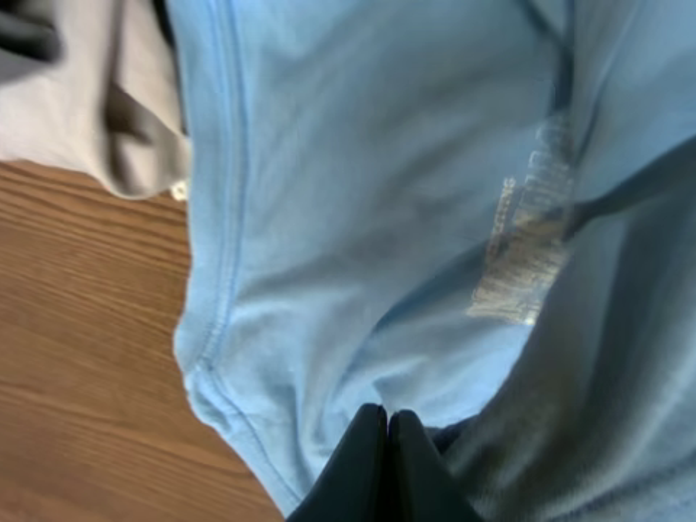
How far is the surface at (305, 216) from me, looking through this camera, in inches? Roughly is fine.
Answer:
around 8 inches
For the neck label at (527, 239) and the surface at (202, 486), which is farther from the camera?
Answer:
the surface at (202, 486)
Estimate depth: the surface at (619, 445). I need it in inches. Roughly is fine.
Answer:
around 5 inches
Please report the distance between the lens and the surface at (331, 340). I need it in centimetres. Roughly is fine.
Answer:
around 21 centimetres
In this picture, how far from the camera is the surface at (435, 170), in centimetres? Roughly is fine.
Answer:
around 17 centimetres
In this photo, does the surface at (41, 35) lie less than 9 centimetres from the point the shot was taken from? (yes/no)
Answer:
no
